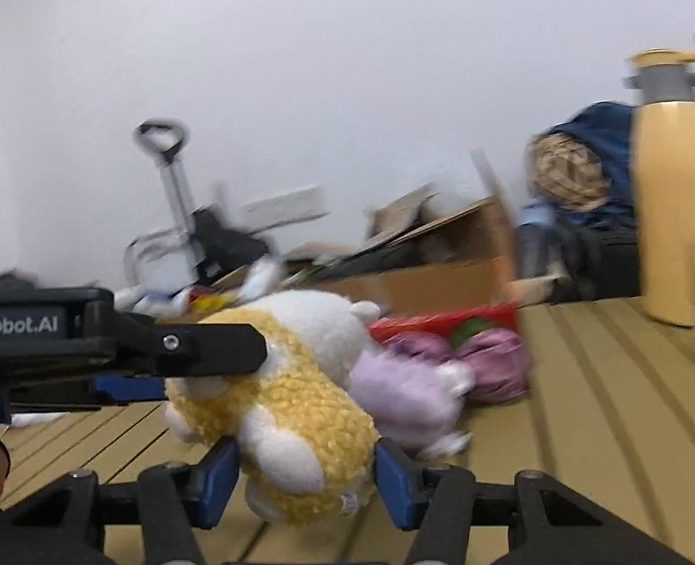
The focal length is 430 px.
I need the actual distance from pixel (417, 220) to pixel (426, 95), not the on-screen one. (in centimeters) My estimate is 45 cm.
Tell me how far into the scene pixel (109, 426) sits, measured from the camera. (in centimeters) Roughly 42 cm.
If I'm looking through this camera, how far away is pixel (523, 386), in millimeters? Roughly 323 mm.
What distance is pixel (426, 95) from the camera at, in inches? Somewhere near 41 in.
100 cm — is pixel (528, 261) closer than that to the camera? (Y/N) Y.
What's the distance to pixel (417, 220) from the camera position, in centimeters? Roughly 82 cm.
